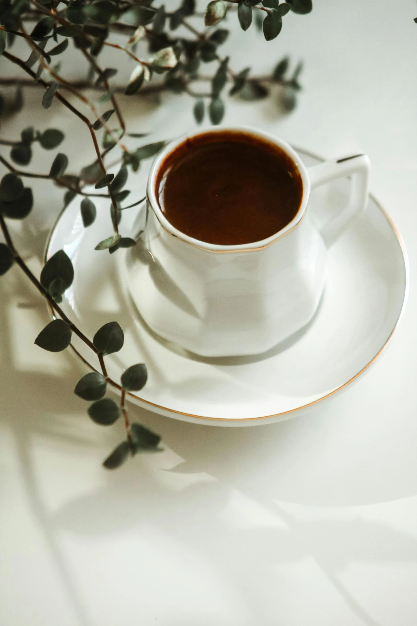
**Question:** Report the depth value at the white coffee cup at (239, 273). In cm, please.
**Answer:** About 26.7 cm.

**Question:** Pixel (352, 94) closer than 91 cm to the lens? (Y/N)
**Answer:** Y.

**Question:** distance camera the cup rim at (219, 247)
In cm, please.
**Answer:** About 25.9 cm.

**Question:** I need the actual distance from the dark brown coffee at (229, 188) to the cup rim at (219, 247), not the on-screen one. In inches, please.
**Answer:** About 1.5 in.

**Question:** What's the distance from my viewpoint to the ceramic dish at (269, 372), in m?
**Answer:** About 0.289 m.

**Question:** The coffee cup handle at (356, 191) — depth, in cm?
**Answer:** About 29.2 cm.

